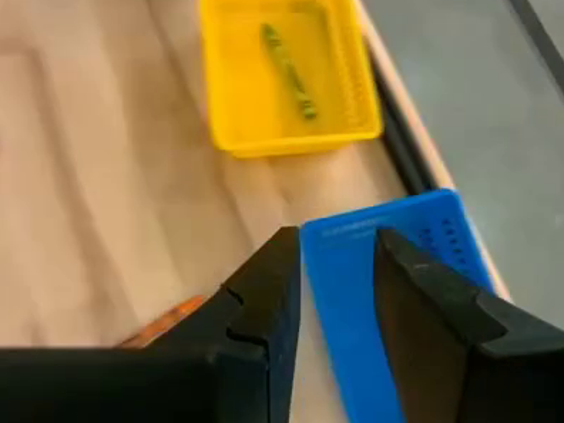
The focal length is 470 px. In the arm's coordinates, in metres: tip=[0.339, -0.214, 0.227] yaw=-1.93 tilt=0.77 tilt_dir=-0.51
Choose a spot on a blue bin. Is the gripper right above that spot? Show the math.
Blue bin: at (342, 289)
Where the gripper would land: (274, 333)
Gap right in the image ~ 0.048 m
Gap up in the image ~ 0.030 m
Image right, in the arm's axes = (cos(yaw), sin(yaw)) = (cos(-1.93), sin(-1.93)) = (-0.352, -0.936)
Image up, in the arm's axes = (-sin(yaw), cos(yaw)) = (0.936, -0.352)
Move = gap right * image right + gap up * image up = 0.048 * (-0.352, -0.936) + 0.030 * (0.936, -0.352) = (0.011, -0.055) m
Target = tip + move = (0.339, -0.214) + (0.011, -0.055) = (0.350, -0.269) m
Length of the move = sqrt(0.011**2 + (-0.055)**2) = 0.056 m
Lined up (within 0.02 m)? 0.056 >= 0.02, so no
